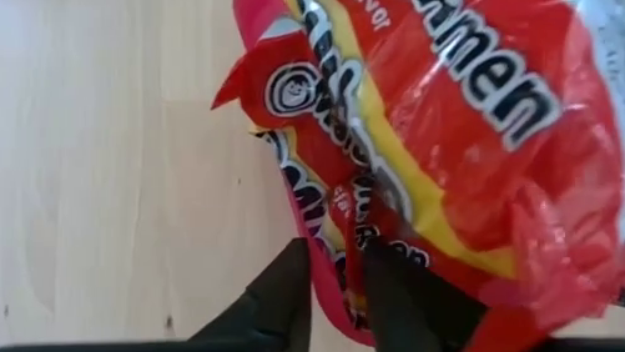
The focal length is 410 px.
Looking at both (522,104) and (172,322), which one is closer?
(522,104)

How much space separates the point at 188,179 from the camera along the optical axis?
0.182 meters

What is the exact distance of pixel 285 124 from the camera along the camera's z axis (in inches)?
4.54

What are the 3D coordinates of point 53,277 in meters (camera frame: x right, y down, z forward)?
(-0.111, 0.044, 0.170)

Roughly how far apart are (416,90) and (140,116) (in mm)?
150

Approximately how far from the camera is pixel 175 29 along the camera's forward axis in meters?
0.201

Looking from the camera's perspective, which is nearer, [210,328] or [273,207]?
[210,328]

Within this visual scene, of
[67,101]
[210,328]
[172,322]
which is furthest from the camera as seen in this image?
[67,101]

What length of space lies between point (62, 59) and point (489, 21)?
0.197 m

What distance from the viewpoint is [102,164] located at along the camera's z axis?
0.600 ft

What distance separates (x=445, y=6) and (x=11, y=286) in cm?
19.5

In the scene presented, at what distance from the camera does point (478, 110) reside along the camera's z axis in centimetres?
7.1

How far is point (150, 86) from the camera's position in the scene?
7.59 inches

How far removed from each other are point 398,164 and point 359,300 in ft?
0.152

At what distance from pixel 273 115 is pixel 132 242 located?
10.1 cm

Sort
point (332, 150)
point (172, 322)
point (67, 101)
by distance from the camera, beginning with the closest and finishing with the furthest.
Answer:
point (332, 150) < point (172, 322) < point (67, 101)

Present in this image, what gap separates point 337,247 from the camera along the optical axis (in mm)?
111

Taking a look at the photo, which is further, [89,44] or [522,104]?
[89,44]

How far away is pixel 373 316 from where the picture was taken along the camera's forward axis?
98mm

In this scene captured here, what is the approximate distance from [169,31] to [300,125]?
0.122 m

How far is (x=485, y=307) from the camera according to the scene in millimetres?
71

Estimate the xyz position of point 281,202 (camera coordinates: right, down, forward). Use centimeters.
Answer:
(-1.4, 1.2, 18.1)

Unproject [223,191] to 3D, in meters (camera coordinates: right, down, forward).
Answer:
(-0.040, 0.007, 0.182)
